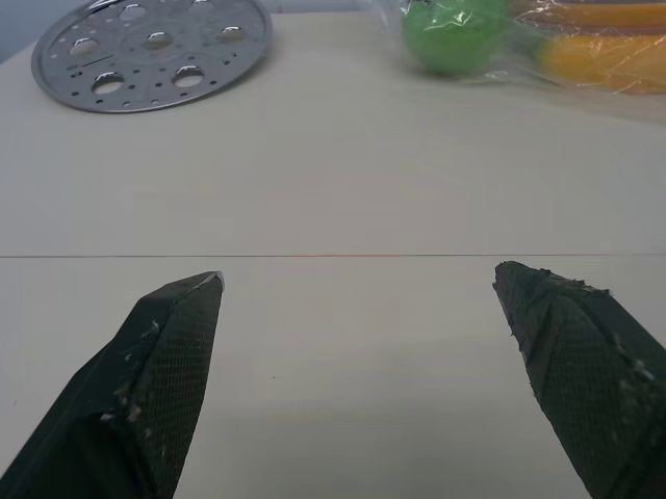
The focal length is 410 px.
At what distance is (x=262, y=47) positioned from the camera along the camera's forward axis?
37.2 cm

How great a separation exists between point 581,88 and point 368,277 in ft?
0.780

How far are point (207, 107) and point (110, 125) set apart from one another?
0.077 m

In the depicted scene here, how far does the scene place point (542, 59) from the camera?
30.4 centimetres

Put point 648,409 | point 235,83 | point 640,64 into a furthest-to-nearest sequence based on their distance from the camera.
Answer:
point 235,83, point 640,64, point 648,409

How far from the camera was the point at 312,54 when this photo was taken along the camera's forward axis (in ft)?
1.302

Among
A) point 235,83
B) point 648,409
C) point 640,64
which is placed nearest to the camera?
point 648,409

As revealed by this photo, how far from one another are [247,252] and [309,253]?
0.033m

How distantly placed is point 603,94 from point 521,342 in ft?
1.024

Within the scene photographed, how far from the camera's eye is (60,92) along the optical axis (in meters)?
0.353

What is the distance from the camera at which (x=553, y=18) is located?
0.995 ft

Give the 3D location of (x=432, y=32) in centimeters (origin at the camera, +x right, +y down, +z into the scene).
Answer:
(7.4, -16.5, 30.6)

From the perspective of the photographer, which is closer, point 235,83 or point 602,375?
point 602,375

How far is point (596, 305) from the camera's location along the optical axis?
0.233 feet

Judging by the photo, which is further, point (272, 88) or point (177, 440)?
point (272, 88)

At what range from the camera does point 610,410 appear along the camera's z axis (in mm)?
64

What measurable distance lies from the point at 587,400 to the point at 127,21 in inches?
19.28

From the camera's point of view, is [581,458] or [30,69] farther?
[30,69]

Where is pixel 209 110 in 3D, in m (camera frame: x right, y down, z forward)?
(-0.101, -0.115, 0.333)

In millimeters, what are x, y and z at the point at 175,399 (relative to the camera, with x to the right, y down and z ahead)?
(-27, 26, 71)

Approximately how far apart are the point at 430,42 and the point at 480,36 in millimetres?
36

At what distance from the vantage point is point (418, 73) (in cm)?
35.6

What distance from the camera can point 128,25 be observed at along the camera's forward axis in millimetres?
400
